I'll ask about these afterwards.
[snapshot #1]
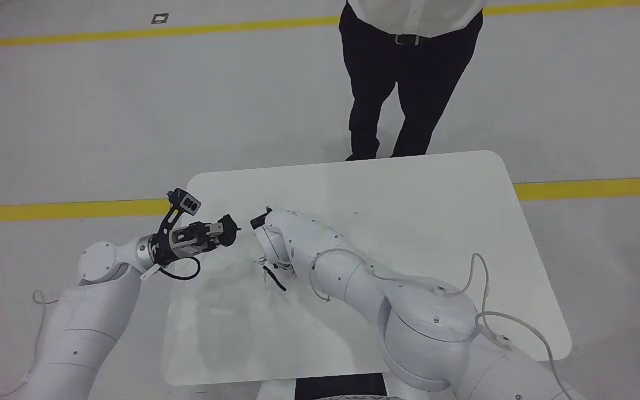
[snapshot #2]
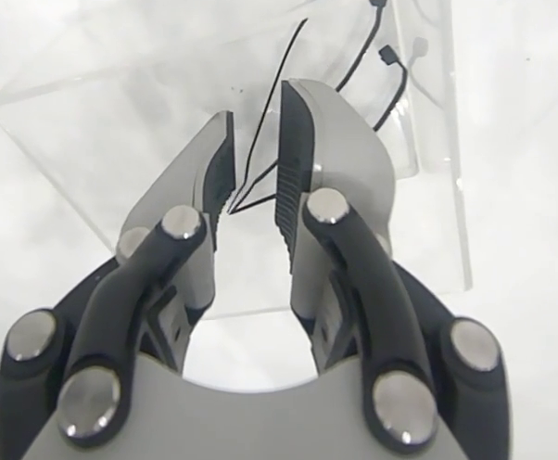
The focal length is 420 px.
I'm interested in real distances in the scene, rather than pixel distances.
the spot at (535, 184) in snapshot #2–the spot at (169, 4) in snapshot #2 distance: 5.4 inches
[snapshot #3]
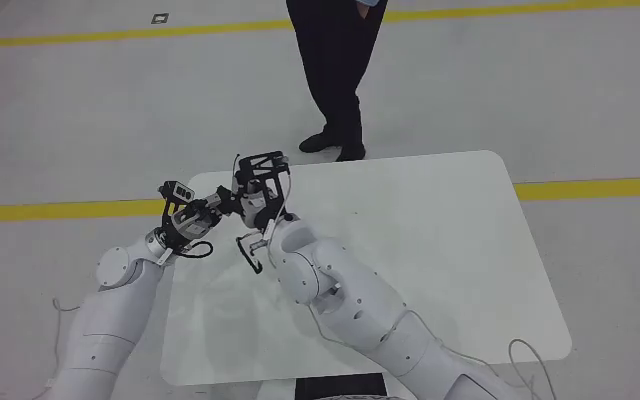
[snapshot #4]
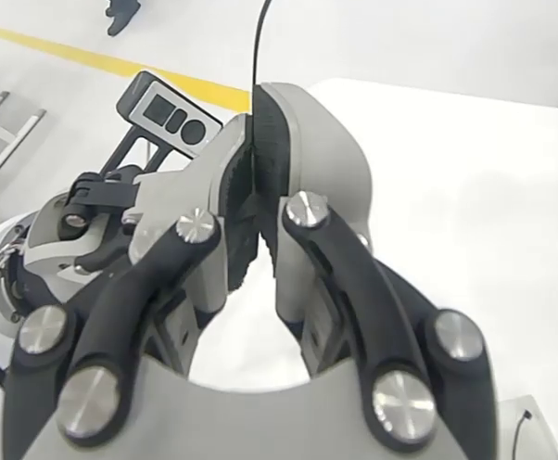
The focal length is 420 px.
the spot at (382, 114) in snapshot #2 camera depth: 5.0 inches
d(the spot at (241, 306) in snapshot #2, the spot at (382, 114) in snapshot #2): 5.0 inches
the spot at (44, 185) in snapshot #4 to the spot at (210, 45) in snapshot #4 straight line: 44.1 inches
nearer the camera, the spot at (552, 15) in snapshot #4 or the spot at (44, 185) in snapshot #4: the spot at (552, 15) in snapshot #4
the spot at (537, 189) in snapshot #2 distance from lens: 6.1 inches
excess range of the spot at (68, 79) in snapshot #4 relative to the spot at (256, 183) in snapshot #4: 91.4 inches
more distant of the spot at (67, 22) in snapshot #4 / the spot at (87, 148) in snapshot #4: the spot at (67, 22) in snapshot #4
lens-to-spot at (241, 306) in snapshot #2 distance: 8.7 inches
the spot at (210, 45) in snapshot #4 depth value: 72.6 inches
